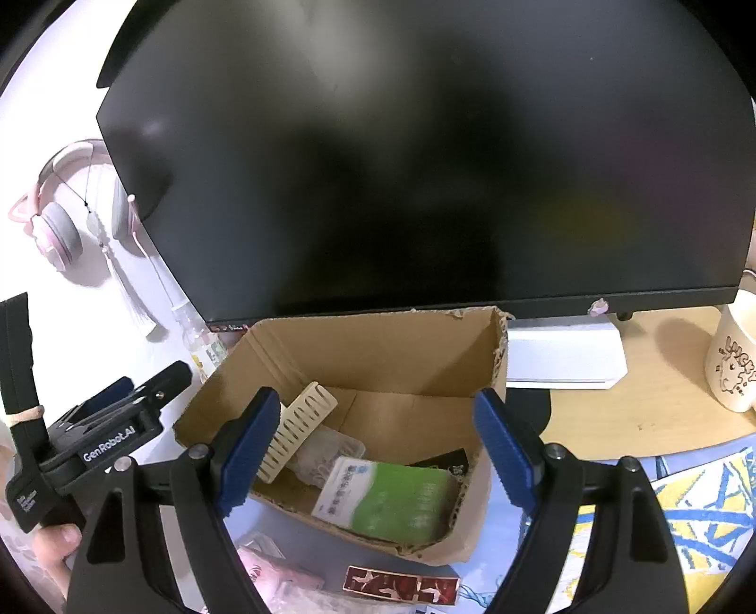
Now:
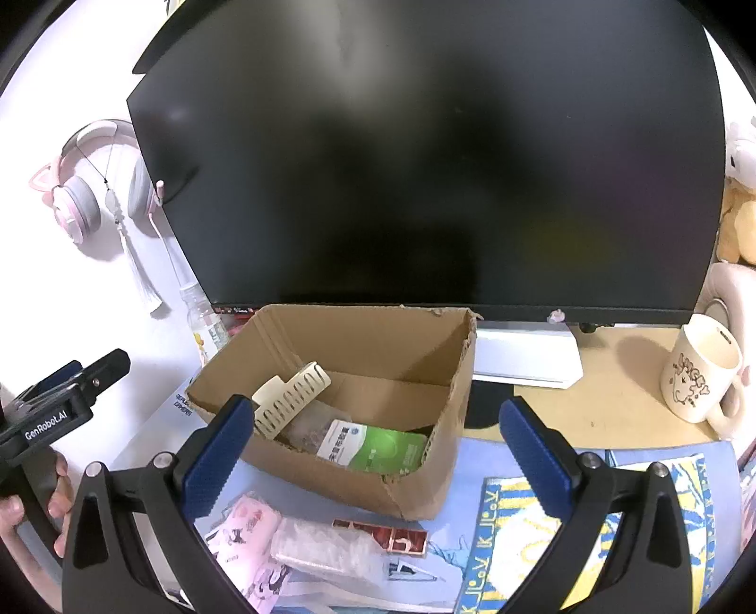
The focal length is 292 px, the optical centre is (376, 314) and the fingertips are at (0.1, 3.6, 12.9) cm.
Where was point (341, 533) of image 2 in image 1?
[353, 601]
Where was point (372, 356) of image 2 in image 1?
[384, 370]
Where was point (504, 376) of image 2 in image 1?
[539, 380]
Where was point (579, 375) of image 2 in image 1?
[623, 372]
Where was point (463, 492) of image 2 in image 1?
[500, 524]
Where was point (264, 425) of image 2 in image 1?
[266, 461]
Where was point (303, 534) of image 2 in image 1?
[307, 601]
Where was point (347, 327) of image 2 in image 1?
[352, 339]
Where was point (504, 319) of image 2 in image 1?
[535, 315]
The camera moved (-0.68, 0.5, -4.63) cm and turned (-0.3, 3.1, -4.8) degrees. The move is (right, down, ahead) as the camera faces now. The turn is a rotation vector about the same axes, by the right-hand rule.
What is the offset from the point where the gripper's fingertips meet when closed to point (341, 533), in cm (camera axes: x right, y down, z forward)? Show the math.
Match in image 1: (353, 601)
Lens distortion: too large to triangulate
Depth by eye ≈ 12.4 cm
Right of the camera ≈ -1.9 cm
Down from the camera ≈ 11.8 cm
From the fingertips = (right, down, depth) - fingertips = (-1.9, 11.8, 12.4) - (0.1, 3.6, 12.9) = (-2.0, 8.2, -0.5) cm
Would closing now pinch that exact spot? no
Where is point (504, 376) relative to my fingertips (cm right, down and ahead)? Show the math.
Match in image 1: (539, 380)
Lens distortion: too large to triangulate
Depth by eye ≈ 28.4 cm
Right of the camera ≈ 13.6 cm
Down from the camera ≈ 6.6 cm
From the fingertips = (right, down, depth) - fingertips = (13.6, 6.6, 28.4) - (0.1, 3.6, 12.9) = (13.5, 3.0, 15.5) cm
Would closing now pinch that exact spot? no
